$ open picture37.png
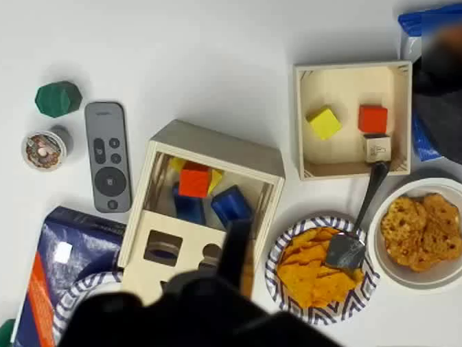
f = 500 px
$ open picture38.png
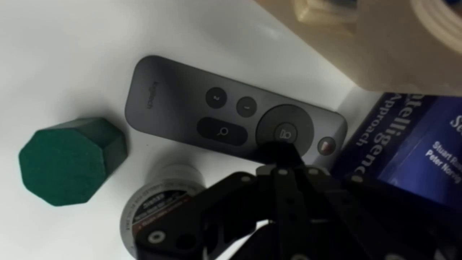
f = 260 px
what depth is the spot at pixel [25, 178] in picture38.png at ~12.3 centimetres
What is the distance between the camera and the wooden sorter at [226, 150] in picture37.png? ~56.1 centimetres
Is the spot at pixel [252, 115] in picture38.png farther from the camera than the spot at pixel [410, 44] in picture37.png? no
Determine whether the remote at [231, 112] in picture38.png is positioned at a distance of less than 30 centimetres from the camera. yes
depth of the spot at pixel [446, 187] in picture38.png ~15.2 centimetres
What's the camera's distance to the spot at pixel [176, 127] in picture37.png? ~59.7 centimetres
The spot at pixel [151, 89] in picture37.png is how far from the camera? ~63.2 centimetres
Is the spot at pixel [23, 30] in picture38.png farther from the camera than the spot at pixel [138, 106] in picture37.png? no
